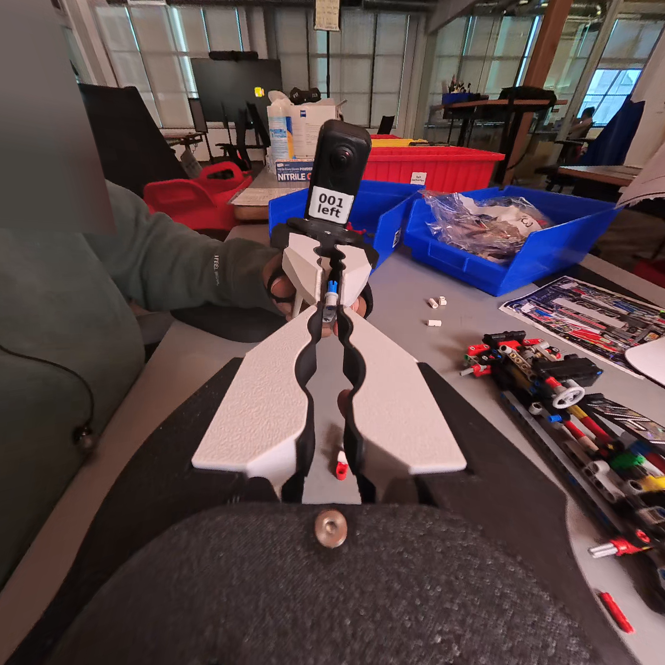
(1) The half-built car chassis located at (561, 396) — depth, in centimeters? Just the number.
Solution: 20.9
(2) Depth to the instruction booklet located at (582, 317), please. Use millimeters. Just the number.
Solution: 384
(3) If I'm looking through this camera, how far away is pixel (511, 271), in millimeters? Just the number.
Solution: 386
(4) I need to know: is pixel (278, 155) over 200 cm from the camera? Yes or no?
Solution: No.
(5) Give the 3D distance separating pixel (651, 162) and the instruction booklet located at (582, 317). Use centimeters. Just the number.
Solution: 22.7
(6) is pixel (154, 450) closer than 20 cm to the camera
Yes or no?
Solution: Yes.
